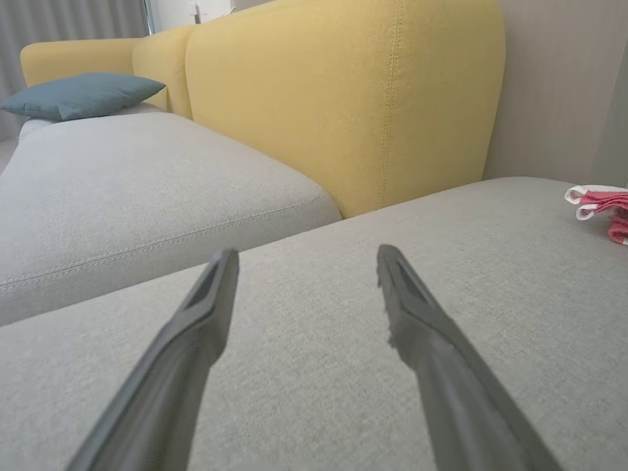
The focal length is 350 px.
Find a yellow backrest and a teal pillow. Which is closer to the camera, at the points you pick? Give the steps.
Yellow backrest: at (345, 75), depth: about 58.4 cm
Teal pillow: at (89, 94), depth: about 133.1 cm
Compare the depths: 58.4 < 133.1
Closer to the camera: yellow backrest
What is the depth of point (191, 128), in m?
1.033
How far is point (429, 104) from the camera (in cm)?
56.1
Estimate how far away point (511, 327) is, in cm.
23.5
